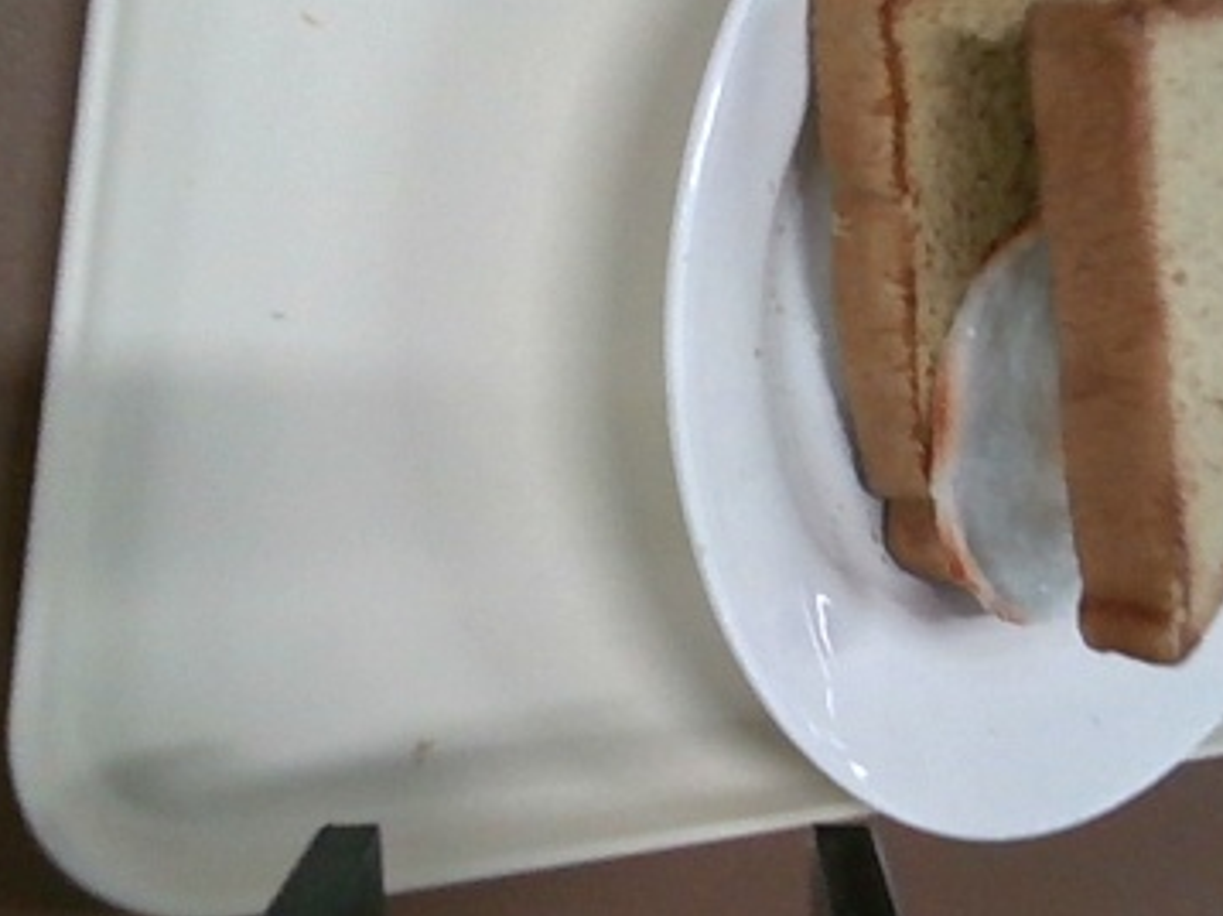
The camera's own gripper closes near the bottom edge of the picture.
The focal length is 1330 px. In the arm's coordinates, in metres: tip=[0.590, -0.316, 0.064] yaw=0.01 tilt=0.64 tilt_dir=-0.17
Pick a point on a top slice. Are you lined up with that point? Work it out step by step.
Top slice: pixel (1221, 281)
Spot straight below the gripper: (377, 712)
Error right in the picture ≈ 0.135 m
Error up in the picture ≈ 0.065 m
Picture right, in the arm's axes = (cos(yaw), sin(yaw)) = (cos(0.01), sin(0.01)) = (1.000, 0.010)
Picture up, in the arm's axes = (-sin(yaw), cos(yaw)) = (-0.010, 1.000)
Move = error right × picture right + error up × picture up = 0.135 × (1.000, 0.010) + 0.065 × (-0.010, 1.000) = (0.134, 0.066) m
Goal = tip + move = (0.590, -0.316) + (0.134, 0.066) = (0.724, -0.250) m
Length of the move = √(0.134² + 0.066²) = 0.149 m
Lined up (within 0.02 m)? 0.149 ≥ 0.02, so no
